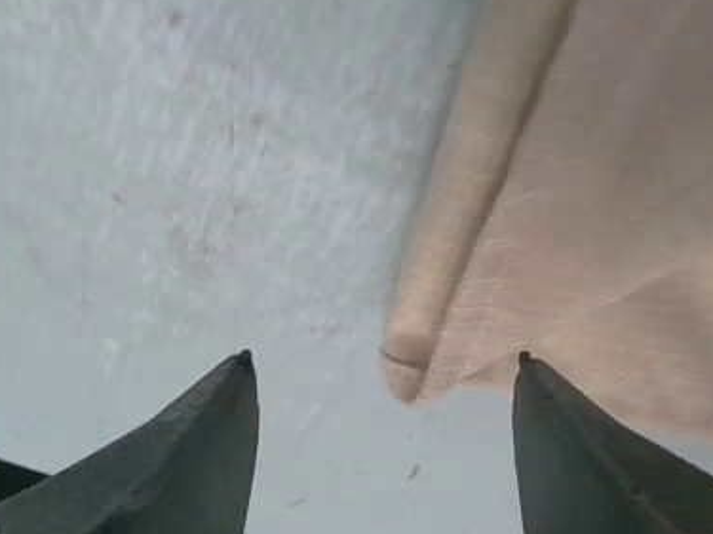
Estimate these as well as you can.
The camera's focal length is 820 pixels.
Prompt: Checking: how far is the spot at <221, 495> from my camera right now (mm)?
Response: 116 mm.

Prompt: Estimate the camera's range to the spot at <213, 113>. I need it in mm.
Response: 172 mm.

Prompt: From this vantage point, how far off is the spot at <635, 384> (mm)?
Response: 200 mm.

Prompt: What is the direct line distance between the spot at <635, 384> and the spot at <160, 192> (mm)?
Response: 123 mm.

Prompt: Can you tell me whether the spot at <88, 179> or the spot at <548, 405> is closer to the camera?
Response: The spot at <548, 405>.

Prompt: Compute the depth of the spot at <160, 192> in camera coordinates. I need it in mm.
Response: 186 mm.

